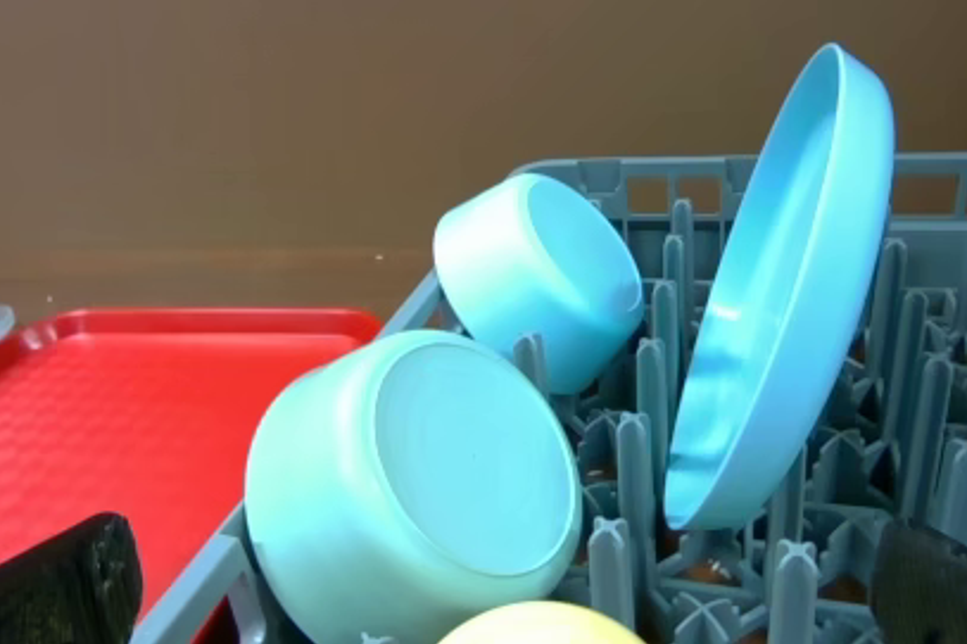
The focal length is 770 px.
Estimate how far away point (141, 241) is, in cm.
73.2
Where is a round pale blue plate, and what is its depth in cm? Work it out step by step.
Pixel: (737, 443)
Endpoints: (714, 526), (860, 66)
Span in pixels = sqrt((860 - 714)^2 + (526 - 66)^2) = 483 px
Actual span: about 15.0 cm
Depth = focal length * actual span / span in pixels = 770 * 15.0 / 483 = 23.9 cm
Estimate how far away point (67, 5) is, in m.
0.643
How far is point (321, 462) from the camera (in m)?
0.228
